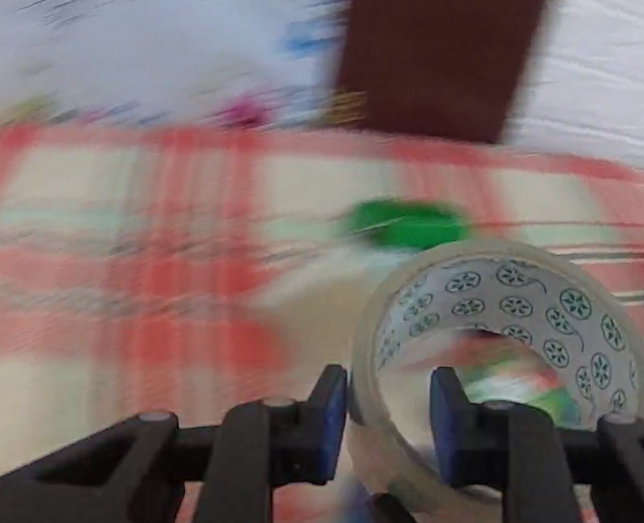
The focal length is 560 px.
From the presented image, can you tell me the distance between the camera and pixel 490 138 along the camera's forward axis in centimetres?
55.8

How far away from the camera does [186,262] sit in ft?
1.14

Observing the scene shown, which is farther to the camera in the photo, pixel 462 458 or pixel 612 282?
pixel 612 282

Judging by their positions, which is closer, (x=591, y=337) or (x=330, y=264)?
(x=591, y=337)

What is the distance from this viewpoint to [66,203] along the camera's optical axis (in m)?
0.37

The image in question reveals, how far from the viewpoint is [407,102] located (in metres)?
0.52

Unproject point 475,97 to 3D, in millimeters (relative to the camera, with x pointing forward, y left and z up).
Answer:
(523, -150, 163)

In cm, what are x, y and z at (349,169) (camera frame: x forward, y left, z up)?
(45.8, -2.2, 7.6)

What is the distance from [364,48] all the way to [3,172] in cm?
32.5

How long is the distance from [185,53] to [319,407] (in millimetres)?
414

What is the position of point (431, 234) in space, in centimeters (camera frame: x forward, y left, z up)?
(36.3, -7.2, 1.8)

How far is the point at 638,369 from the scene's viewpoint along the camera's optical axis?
13.4 centimetres

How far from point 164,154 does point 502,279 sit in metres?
0.34

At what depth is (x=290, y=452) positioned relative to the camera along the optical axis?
0.10 meters

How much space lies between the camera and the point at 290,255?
0.37 metres

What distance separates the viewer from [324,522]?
0.776 feet

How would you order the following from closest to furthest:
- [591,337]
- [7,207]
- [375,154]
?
[591,337], [7,207], [375,154]

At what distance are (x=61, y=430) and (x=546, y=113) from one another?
559 mm

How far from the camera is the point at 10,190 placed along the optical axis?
1.201ft

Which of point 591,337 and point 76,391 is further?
point 76,391

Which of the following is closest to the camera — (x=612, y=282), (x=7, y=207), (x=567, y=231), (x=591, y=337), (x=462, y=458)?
(x=462, y=458)

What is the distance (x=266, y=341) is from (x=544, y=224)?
0.27 m

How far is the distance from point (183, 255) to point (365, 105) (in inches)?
9.95
